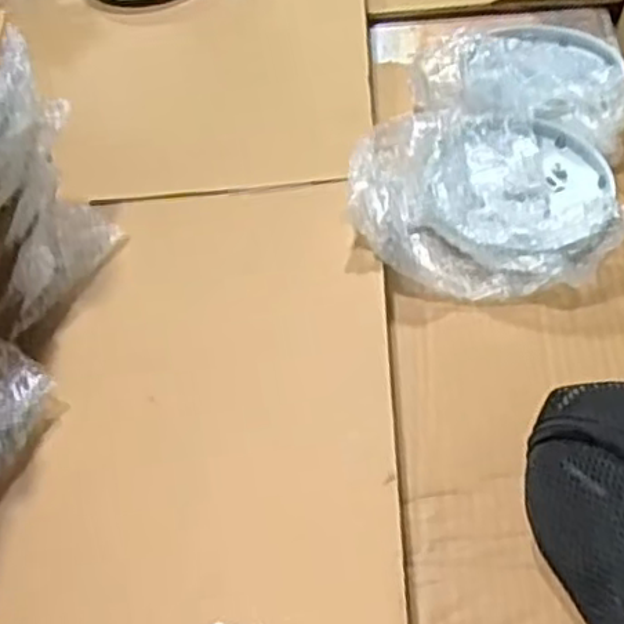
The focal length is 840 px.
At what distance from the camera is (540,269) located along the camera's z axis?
0.535m

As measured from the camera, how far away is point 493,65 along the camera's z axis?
644mm

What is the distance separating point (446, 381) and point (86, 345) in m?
0.225

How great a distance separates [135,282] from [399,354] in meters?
0.184

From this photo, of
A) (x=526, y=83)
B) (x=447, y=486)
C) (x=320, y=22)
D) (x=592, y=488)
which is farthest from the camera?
(x=320, y=22)

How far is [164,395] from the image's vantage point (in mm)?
507

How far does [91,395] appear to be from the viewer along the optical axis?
50.5 centimetres

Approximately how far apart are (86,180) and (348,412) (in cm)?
28.7

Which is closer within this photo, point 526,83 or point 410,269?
point 410,269

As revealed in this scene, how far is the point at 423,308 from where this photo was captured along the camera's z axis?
0.553 m

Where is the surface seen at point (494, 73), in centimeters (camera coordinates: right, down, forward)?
(14.0, -18.2, 64.2)

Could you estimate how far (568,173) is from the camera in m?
0.620

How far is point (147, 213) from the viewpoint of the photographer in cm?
61.5

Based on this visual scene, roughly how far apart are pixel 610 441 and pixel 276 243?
26.0 cm

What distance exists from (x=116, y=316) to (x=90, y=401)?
0.066 metres

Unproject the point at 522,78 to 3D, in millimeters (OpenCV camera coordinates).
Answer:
(161, -179, 644)

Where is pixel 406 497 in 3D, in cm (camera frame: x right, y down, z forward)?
(5.2, 10.2, 46.1)

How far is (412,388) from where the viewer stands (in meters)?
0.511

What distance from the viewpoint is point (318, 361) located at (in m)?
0.508

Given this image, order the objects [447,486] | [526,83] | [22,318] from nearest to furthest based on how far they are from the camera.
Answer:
[447,486], [22,318], [526,83]

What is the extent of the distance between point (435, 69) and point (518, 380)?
261mm

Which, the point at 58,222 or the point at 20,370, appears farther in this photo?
the point at 58,222
